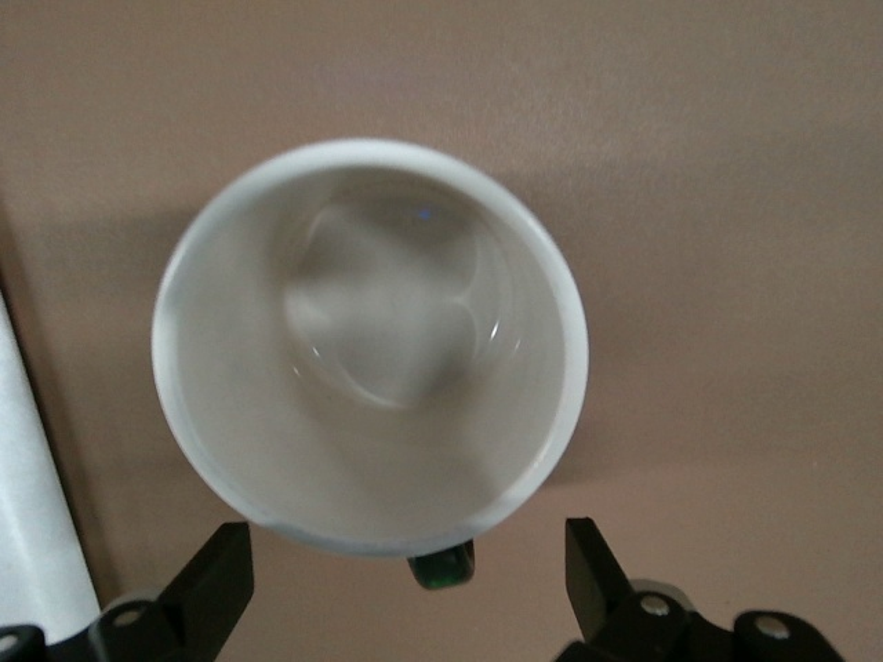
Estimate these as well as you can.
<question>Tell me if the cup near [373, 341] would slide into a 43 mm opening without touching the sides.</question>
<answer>No</answer>
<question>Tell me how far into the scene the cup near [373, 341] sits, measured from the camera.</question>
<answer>8.0 in</answer>
